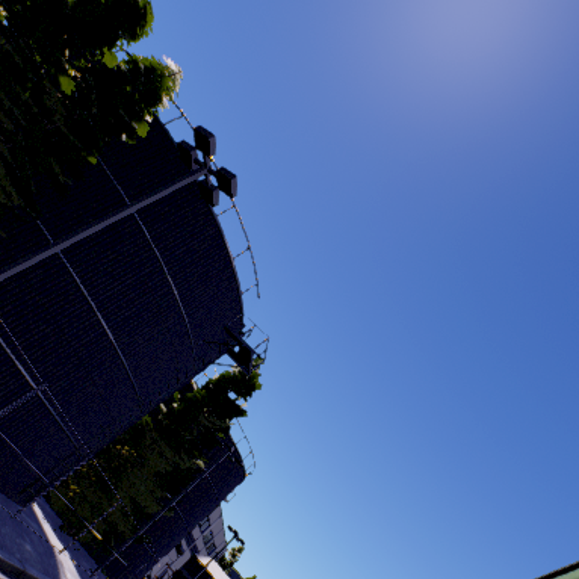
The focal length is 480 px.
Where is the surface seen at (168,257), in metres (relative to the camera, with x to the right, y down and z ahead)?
(-4.85, -1.21, 19.30)

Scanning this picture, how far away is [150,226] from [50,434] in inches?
346

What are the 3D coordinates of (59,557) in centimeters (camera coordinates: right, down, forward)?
(-969, 1129, 1972)

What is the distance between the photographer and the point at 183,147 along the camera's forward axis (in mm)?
14633

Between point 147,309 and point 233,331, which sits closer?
point 147,309

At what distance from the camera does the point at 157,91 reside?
16.7 metres

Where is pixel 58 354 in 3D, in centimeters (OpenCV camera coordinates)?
(-828, 236, 1706)

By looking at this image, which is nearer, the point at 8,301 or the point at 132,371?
the point at 8,301

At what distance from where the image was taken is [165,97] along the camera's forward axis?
696 inches

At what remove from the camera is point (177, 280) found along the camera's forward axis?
19.8m

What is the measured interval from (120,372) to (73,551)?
1280cm

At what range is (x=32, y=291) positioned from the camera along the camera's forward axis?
16294mm

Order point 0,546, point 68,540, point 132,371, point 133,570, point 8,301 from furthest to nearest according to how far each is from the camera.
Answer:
point 133,570, point 68,540, point 132,371, point 8,301, point 0,546

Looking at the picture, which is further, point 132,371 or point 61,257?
point 132,371

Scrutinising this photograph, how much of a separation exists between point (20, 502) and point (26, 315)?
28.4 feet

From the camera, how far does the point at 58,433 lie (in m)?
18.2

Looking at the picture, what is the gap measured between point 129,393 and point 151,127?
10943 millimetres

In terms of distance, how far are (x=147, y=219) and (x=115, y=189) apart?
5.10ft

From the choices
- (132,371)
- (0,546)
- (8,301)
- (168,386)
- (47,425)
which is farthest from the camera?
(168,386)

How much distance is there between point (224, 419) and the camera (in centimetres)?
3264

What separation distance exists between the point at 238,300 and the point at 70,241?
36.8 feet

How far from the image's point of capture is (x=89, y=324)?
17.6 metres

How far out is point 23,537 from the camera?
1591 centimetres
